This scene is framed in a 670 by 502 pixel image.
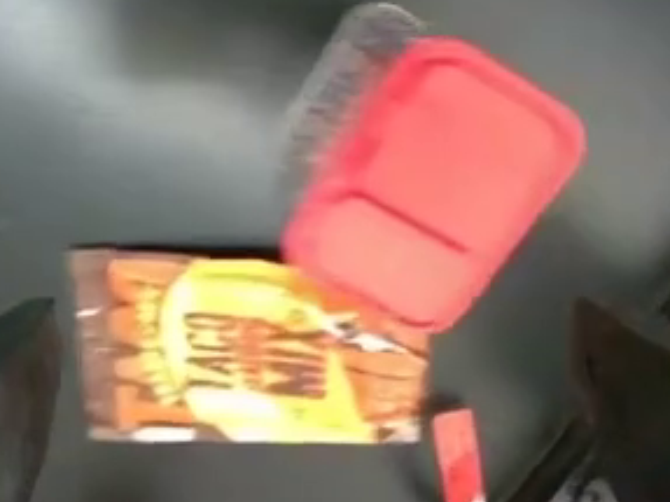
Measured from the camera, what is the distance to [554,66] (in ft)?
0.839

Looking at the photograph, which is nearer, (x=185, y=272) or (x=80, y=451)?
(x=185, y=272)

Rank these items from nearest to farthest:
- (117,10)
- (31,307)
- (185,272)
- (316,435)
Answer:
(31,307)
(117,10)
(185,272)
(316,435)

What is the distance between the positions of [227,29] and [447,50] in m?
0.096

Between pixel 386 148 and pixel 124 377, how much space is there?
15.9cm

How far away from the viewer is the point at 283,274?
26.3 centimetres

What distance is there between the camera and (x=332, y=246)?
0.588ft

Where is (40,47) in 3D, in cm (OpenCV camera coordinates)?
(-9.4, -6.5, 23.0)

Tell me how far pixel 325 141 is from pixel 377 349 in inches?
2.95

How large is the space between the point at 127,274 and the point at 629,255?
0.600 feet

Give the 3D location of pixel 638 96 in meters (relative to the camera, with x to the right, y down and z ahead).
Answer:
(0.102, -0.053, 0.264)

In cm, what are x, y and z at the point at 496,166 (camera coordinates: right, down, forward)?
(3.6, -1.9, 17.7)

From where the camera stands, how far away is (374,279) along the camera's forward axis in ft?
0.604

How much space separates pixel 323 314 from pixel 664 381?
0.594ft

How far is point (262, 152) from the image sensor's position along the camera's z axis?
25.5cm

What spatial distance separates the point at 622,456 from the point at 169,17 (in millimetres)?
188

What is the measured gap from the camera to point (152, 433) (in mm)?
293

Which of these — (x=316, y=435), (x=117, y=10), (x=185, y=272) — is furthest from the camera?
(x=316, y=435)

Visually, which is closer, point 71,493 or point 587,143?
point 587,143

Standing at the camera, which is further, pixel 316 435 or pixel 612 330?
pixel 316 435

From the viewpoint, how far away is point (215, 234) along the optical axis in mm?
265

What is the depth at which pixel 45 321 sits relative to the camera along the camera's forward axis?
3.78 inches

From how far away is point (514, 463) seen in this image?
321 mm
